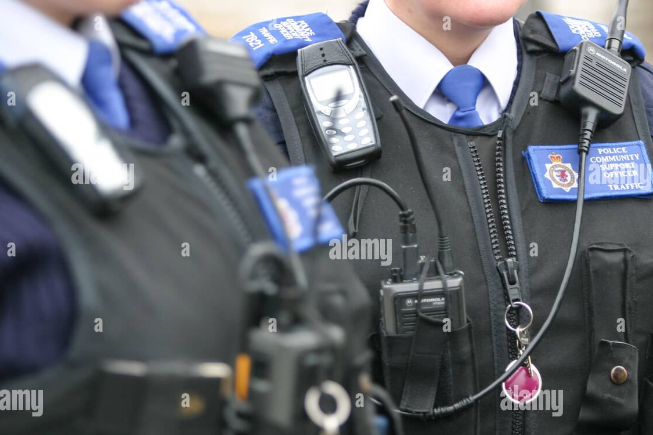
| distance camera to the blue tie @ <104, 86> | 0.9 m. |
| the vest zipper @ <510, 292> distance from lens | 1.2 m. |
